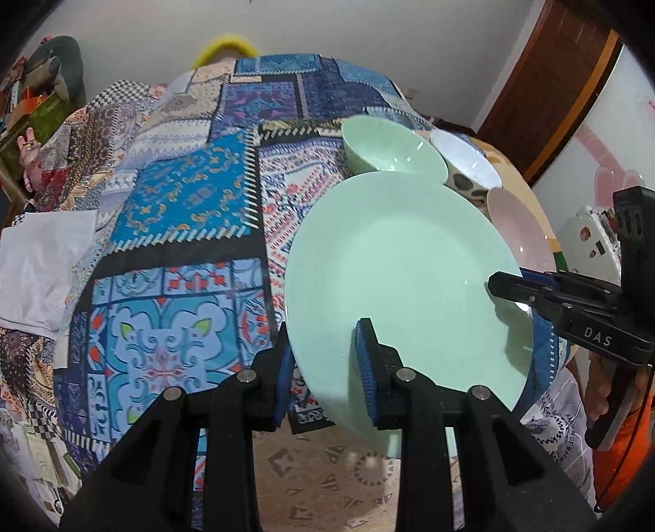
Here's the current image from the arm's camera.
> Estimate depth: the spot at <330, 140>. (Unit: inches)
12.3 inches
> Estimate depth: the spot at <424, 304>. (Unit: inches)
5.7 inches
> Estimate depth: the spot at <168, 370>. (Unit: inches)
6.1 inches
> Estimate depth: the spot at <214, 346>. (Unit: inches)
6.9 inches
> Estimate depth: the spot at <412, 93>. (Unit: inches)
58.5 inches
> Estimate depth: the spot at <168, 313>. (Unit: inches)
7.0 inches
